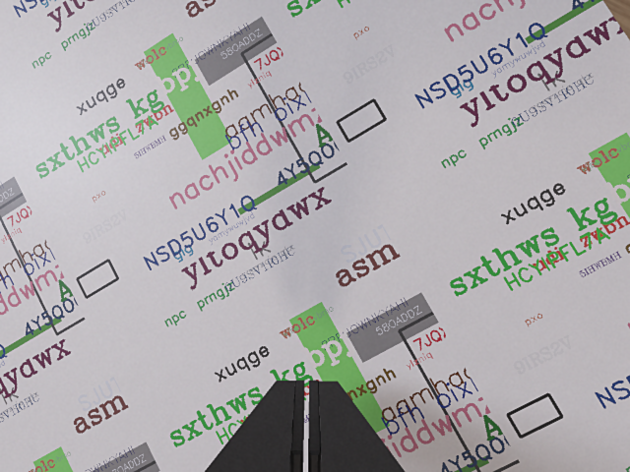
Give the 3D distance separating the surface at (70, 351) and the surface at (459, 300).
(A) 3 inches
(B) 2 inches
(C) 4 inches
C
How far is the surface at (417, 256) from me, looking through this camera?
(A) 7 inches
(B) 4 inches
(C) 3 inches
B
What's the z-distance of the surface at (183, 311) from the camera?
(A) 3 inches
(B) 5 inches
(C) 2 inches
B
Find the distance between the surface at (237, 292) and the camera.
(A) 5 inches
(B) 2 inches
A
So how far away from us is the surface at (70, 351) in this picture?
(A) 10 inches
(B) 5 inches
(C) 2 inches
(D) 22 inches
B
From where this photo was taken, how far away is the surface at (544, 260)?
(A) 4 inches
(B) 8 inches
A
